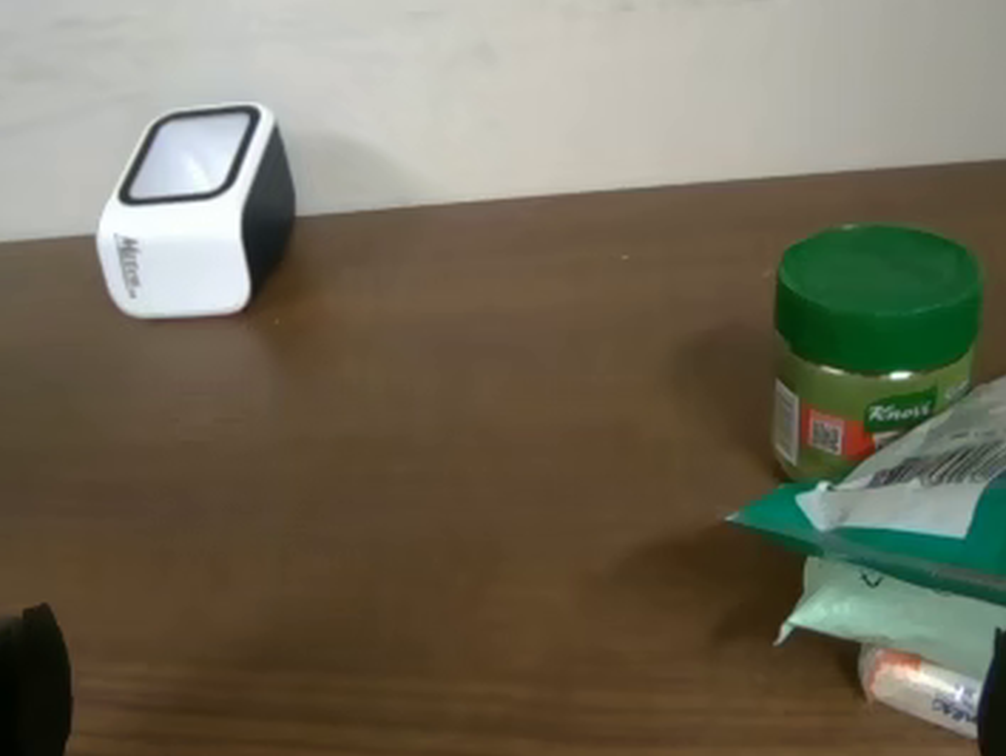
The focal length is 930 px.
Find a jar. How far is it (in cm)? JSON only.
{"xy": [882, 285], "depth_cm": 30.4}
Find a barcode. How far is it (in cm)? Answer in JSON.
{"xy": [976, 464], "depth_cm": 22.9}
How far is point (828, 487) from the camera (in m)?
0.243
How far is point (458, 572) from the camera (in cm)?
33.7
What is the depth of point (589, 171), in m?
0.618
